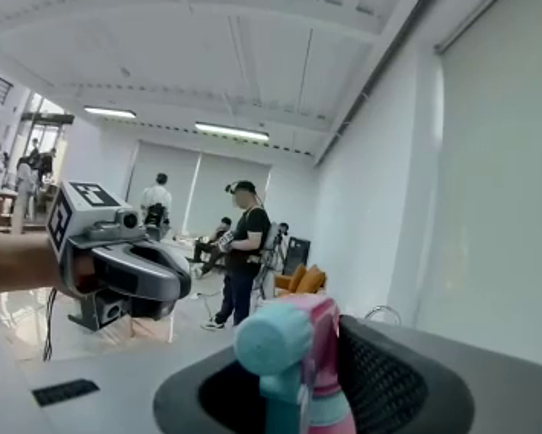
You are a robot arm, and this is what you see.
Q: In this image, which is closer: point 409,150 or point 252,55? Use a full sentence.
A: Weighing point 409,150 against point 252,55 for camera distance, the nearer is point 409,150.
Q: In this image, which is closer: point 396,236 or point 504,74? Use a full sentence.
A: Weighing point 396,236 against point 504,74 for camera distance, the nearer is point 504,74.
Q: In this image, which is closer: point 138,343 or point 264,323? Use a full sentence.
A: Weighing point 138,343 against point 264,323 for camera distance, the nearer is point 264,323.
